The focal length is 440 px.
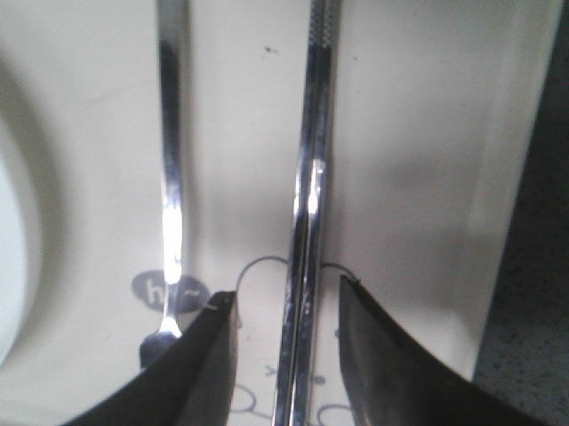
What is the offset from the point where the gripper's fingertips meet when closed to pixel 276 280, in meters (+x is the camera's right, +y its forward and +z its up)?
(-0.005, 0.049, 0.002)

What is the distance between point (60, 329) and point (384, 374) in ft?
0.509

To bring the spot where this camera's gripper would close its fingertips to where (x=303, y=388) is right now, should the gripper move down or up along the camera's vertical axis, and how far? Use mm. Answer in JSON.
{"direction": "down", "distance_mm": 40}

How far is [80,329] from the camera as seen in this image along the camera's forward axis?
0.184 metres

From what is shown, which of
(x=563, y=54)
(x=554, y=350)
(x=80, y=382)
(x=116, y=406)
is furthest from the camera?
(x=80, y=382)

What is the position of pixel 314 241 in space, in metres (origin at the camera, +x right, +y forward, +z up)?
(0.012, 0.158, -0.014)

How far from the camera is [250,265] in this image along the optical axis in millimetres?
166

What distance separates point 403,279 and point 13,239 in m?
0.144

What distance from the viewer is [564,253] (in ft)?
0.483

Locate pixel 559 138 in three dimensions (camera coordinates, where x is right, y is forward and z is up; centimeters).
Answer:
(8.7, 13.9, 2.0)

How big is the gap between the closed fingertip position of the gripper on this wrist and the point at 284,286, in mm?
49

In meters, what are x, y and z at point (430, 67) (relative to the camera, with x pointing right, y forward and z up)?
(0.047, 0.139, 0.043)

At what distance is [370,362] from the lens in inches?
3.42

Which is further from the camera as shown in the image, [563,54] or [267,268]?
[267,268]

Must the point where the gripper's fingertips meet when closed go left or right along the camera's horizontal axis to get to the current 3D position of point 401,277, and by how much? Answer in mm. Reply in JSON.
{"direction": "right", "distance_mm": 40}

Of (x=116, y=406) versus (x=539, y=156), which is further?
(x=539, y=156)

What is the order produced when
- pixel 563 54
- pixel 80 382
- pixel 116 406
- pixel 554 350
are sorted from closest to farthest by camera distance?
1. pixel 116 406
2. pixel 563 54
3. pixel 554 350
4. pixel 80 382

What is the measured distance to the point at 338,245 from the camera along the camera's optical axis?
158mm

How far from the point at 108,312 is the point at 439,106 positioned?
0.486 ft

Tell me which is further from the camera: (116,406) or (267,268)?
(267,268)

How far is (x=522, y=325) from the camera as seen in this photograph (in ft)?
0.509

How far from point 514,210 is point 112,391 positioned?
17.4 centimetres

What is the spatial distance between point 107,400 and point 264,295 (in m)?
0.102

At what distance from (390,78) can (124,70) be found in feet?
0.300

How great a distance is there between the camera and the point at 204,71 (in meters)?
0.150

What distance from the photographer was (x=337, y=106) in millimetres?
147

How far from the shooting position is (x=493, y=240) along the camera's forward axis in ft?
0.485
